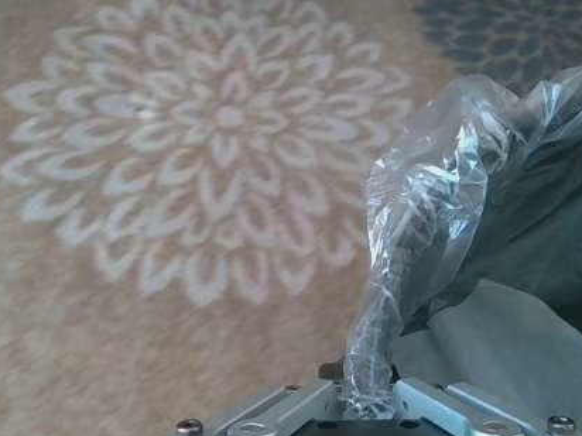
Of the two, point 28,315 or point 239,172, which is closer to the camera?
point 28,315

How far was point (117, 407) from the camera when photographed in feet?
1.48

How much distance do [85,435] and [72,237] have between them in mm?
180

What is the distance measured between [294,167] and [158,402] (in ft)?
0.89

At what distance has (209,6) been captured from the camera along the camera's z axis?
2.326 ft

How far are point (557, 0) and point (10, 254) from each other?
79.0 centimetres

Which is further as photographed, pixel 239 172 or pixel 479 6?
pixel 479 6

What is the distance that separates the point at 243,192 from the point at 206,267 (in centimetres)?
9.2

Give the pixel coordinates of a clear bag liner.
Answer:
[537, 138]

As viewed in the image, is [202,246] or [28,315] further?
[202,246]

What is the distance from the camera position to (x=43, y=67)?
62.7 cm

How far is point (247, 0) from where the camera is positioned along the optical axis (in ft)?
2.37

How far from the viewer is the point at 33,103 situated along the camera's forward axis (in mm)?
600

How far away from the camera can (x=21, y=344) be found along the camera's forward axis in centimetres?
46.9

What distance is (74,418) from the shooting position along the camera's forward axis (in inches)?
17.45

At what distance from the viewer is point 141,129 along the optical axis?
599 millimetres

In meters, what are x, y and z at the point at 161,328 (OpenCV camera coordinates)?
(-0.112, 0.097, 0.489)

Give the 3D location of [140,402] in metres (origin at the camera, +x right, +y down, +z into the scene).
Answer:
(-0.122, 0.151, 0.455)
